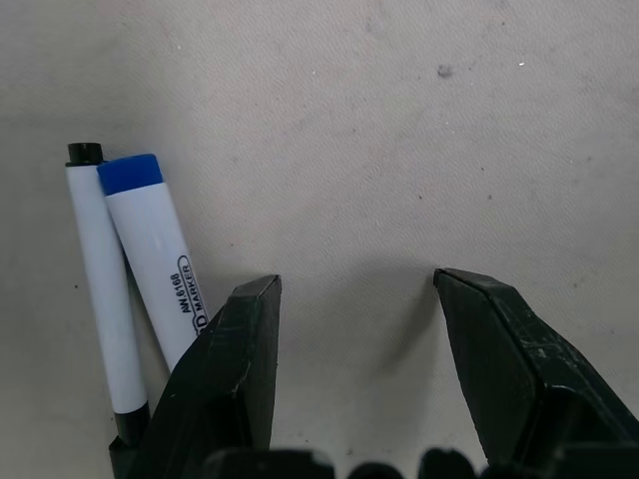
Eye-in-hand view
Euclidean the blue-capped marker @ [150, 235]–the black-capped marker @ [95, 270]: 1.6 cm.
front-most of the surface at [346, 459], the black-capped marker @ [95, 270]: The black-capped marker @ [95, 270].
the blue-capped marker @ [150, 235] depth: 9.6 cm.
the surface at [428, 23] z-depth: 9.4 cm.
farther one between the surface at [76, 435] and the surface at [336, 19]: The surface at [76, 435].
the surface at [578, 211] distance from viewpoint: 10.6 cm.
distance camera to the surface at [345, 351]: 11.1 cm.
the surface at [377, 93] camera depth: 9.7 cm.
